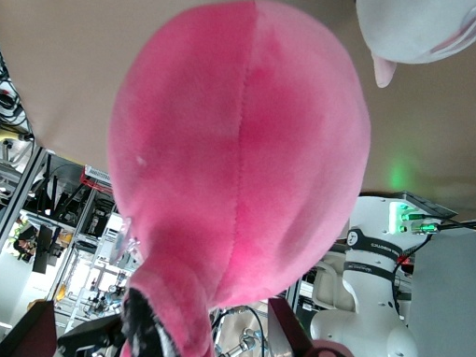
**Question:** In the left-right direction, how far is the small pale pink-and-white plush from the fingers?
**Answer:** Around 18.2 cm to the right.

**Question:** how to center the jaws on the dark eye? left or right, up or down, how much
**Answer:** You'd go 0.9 cm to the left and 3.7 cm down.

**Question:** In the eye-in-hand camera, how far vertically is the small pale pink-and-white plush from the gripper's approach line?
**Answer:** 17.0 cm up in the tool frame.

**Question:** fingertips to the dark eye, forward component along the tool axis only?
**Answer:** 4.2 cm more.

**Question:** Project the fingertip-to-small pale pink-and-white plush vector onto the approach axis: how long is it?
**Answer:** 11.4 cm more.

